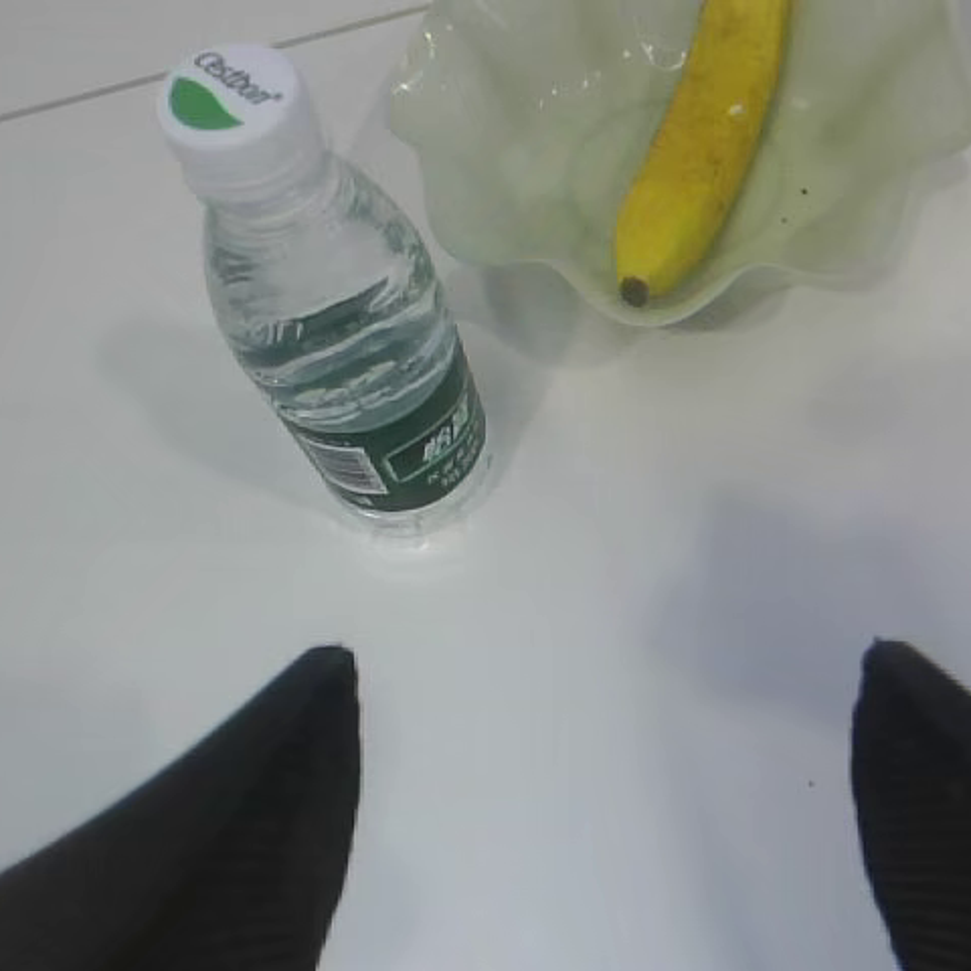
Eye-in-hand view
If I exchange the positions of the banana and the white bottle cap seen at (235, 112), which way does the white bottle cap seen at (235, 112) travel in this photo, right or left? right
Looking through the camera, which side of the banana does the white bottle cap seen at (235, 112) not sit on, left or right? right
